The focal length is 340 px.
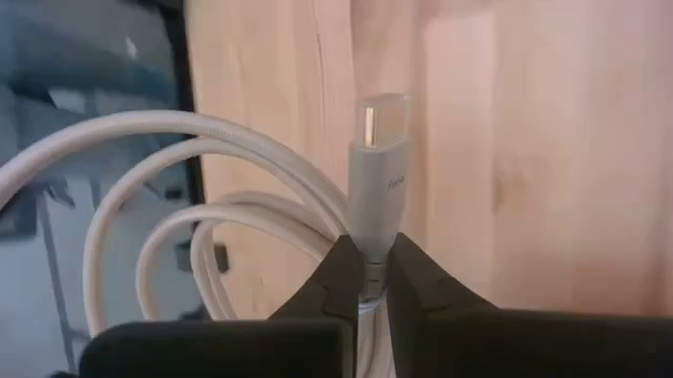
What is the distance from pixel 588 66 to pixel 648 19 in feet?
0.11

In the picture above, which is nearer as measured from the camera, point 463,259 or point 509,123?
point 509,123

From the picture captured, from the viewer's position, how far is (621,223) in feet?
0.67

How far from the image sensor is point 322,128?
0.859 feet

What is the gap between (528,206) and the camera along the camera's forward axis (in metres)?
0.22

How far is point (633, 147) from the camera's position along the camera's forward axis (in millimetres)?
195

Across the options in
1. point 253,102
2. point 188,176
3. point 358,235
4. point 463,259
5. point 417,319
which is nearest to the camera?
point 417,319

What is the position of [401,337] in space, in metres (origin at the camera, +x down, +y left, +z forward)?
(0.033, -0.015, 0.077)

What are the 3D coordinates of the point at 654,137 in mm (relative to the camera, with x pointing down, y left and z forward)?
(-31, -181, 191)

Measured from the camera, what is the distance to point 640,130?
7.57 inches

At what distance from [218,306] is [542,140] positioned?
20.9 cm

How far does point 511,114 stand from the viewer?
21.4 cm

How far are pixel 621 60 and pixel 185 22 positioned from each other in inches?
12.38

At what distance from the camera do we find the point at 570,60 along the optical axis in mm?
199

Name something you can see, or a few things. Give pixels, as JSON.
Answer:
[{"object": "white USB cable", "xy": [378, 194]}, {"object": "grey plug", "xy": [380, 158]}]

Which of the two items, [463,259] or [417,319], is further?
[463,259]

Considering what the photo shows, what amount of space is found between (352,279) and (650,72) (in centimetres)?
22.2

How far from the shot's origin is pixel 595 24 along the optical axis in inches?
7.55
